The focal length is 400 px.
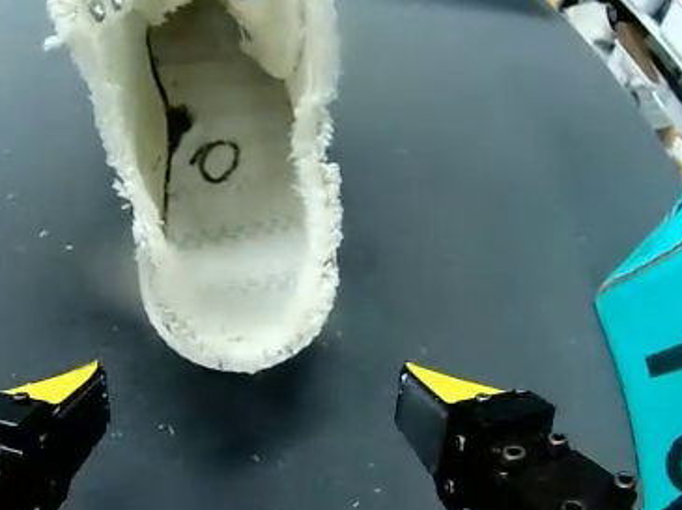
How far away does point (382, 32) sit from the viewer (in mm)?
260

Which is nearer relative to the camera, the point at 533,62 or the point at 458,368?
the point at 458,368

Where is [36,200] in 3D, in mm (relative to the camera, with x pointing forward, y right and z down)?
(149, -147, -26)

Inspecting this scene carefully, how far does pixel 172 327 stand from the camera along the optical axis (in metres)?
0.11

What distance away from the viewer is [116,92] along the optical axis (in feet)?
0.33

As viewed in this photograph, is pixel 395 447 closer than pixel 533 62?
Yes

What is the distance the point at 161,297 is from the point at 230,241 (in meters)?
0.05

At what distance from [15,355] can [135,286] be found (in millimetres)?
65

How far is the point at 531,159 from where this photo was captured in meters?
0.24

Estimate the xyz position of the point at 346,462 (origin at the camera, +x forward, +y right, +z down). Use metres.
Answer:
(0.147, 0.006, 0.085)

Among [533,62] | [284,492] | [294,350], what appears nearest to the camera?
[294,350]

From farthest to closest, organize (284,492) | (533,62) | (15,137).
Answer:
(533,62)
(15,137)
(284,492)

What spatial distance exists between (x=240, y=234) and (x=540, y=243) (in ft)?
0.57

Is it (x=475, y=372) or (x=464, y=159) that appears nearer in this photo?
(x=475, y=372)

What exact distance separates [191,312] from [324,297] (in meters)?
0.04

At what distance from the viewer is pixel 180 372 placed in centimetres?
14.3

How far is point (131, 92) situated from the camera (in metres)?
0.12

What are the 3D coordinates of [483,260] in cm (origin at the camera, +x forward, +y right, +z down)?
(20.0, 7.6, 0.4)

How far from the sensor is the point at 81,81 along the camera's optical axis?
0.598 ft

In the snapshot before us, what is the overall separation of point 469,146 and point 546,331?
11.8 centimetres

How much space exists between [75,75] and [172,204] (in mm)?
130

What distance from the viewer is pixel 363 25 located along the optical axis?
259mm

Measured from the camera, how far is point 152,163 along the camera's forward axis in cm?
13.9
